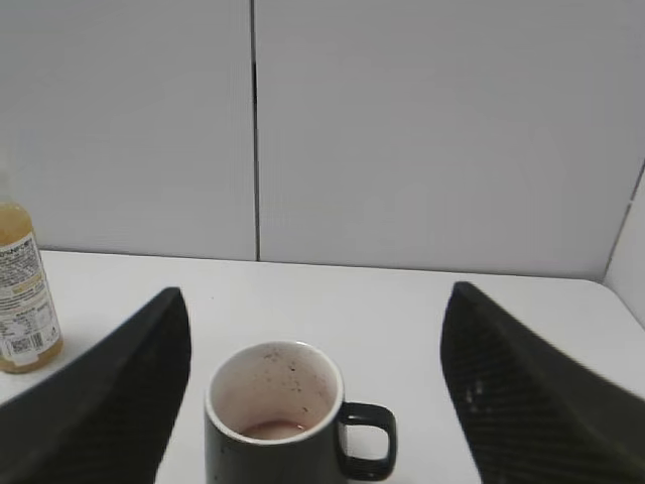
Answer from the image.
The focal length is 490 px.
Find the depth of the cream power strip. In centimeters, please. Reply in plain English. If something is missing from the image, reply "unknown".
unknown

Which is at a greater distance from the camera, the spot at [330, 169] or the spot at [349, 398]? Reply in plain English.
The spot at [330, 169], by depth.

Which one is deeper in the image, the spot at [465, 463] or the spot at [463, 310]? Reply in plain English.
The spot at [465, 463] is the more distant one.

